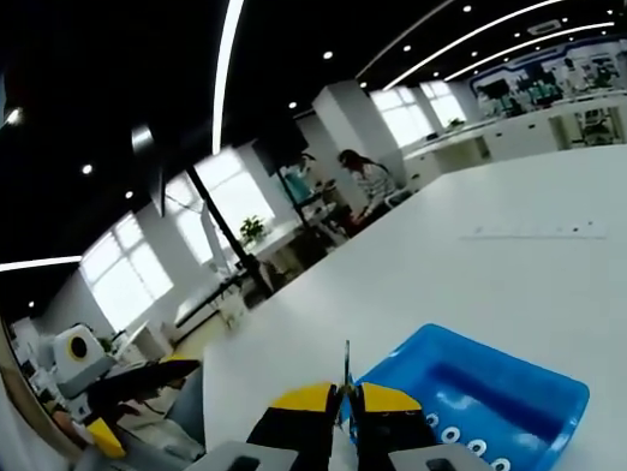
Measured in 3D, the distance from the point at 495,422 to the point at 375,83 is 573cm.
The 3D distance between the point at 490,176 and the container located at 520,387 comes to 78cm.
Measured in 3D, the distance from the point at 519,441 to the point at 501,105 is 566cm.
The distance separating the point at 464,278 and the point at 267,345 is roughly 38cm.
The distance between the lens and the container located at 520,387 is 11cm.
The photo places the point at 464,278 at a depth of 32cm.
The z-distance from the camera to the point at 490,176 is 67cm.
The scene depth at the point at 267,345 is 47cm.
